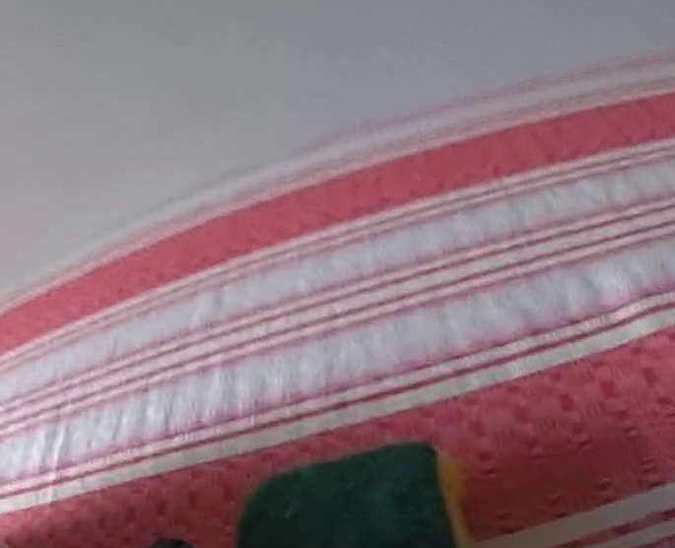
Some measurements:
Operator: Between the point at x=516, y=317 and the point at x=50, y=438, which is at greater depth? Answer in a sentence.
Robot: Of the point at x=516, y=317 and the point at x=50, y=438, the more remote from the camera is the point at x=50, y=438.
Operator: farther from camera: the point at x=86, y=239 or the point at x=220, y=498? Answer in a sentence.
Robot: Ranking the point at x=86, y=239 and the point at x=220, y=498 by depth, the farther comes out as the point at x=86, y=239.
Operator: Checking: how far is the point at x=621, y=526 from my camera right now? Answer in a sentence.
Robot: The point at x=621, y=526 lies at roughly 106 mm from the camera.
